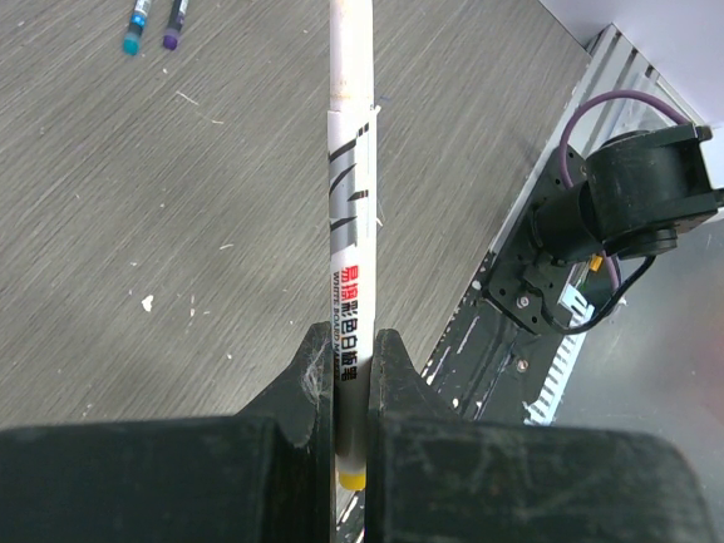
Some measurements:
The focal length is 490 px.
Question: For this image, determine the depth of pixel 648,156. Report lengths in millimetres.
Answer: Approximately 344 millimetres.

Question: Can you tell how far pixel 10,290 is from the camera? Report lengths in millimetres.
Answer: Around 285 millimetres.

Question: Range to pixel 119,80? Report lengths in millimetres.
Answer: Roughly 339 millimetres.

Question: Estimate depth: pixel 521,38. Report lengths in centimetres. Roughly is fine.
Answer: It's about 53 centimetres away.

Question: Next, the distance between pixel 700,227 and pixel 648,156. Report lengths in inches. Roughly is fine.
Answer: ~12 inches

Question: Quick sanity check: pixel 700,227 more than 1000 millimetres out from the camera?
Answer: no

